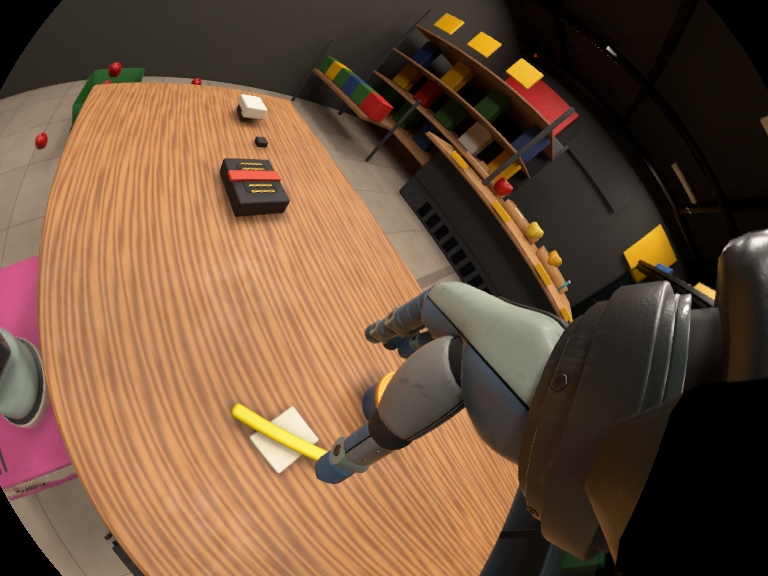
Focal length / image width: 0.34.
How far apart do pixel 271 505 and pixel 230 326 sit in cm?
28.6

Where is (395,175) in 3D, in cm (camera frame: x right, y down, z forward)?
(16.9, -165.1, 357.6)

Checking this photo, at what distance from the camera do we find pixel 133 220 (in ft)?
1.009

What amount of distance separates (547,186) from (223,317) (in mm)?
6197

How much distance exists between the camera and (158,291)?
304 millimetres

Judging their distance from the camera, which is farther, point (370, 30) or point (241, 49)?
point (370, 30)

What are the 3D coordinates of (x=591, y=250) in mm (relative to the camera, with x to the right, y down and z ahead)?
(4519, -817, 4370)

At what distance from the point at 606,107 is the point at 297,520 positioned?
645.8cm

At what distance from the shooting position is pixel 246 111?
0.607 metres

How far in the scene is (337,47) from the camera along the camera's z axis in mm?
2559

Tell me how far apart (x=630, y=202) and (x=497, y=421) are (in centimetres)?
653.0

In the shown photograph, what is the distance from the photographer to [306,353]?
1.431 feet

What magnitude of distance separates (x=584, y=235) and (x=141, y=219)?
251.22 inches

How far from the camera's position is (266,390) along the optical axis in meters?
0.355

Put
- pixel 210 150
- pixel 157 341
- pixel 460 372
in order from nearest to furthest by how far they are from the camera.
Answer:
pixel 460 372 < pixel 157 341 < pixel 210 150

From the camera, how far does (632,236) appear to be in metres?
3.682

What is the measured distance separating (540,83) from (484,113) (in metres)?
3.275

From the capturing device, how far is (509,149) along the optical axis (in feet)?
8.695

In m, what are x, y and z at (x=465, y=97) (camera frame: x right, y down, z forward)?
(1.567, -3.662, 3.898)

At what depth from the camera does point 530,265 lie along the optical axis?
2275mm

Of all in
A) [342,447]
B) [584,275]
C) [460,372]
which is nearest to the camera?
[460,372]

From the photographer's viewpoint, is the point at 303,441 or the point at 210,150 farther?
the point at 210,150

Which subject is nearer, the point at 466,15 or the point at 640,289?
the point at 640,289
